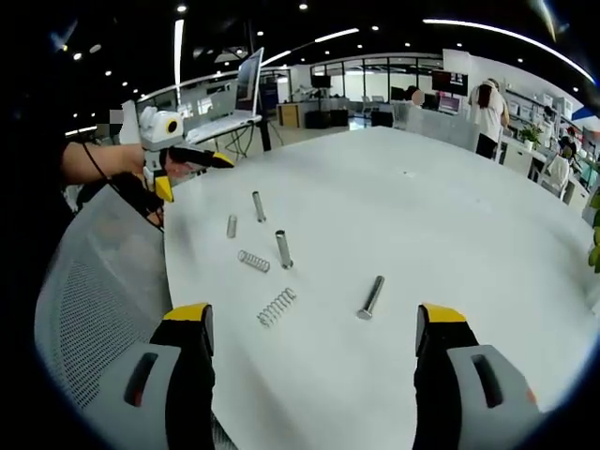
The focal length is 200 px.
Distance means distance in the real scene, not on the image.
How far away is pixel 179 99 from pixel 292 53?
3568 millimetres

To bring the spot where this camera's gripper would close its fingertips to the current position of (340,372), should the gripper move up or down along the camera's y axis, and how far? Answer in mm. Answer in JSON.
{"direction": "down", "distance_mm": 80}

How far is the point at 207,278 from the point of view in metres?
0.253

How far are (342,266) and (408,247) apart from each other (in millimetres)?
106

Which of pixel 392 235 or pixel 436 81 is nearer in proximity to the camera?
pixel 392 235

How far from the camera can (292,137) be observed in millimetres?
3997

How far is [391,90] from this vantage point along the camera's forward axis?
156.85 inches

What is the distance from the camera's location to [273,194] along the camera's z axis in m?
0.439

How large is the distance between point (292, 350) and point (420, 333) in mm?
146

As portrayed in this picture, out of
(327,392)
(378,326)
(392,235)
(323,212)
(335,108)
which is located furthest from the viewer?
(335,108)

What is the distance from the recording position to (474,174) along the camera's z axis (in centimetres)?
48.5

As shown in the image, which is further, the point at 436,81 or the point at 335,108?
the point at 335,108

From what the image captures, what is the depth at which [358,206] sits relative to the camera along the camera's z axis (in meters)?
0.371

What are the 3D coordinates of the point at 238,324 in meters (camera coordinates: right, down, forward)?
(-0.079, 0.117, 0.195)

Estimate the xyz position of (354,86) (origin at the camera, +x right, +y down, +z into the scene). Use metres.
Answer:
(1.359, -3.972, 4.723)

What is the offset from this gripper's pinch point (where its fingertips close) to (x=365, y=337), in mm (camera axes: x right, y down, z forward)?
(54, 56, 49)

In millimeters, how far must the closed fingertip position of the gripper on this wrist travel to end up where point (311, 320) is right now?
85

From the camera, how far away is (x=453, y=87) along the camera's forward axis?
2043mm

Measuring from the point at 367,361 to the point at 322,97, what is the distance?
567.3 centimetres

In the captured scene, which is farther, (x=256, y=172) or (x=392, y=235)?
(x=256, y=172)

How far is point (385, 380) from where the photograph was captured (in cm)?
13.2

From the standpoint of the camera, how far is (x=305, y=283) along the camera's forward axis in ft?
0.786

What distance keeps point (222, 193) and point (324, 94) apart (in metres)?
5.360

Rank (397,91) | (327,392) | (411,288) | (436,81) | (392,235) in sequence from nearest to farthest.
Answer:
1. (327,392)
2. (411,288)
3. (392,235)
4. (436,81)
5. (397,91)

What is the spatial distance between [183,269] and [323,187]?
33.2 cm

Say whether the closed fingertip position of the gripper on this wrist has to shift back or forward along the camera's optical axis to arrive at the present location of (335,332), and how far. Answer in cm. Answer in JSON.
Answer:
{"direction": "forward", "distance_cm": 5.8}

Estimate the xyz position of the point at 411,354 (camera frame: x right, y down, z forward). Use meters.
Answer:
(0.103, 0.133, 0.147)
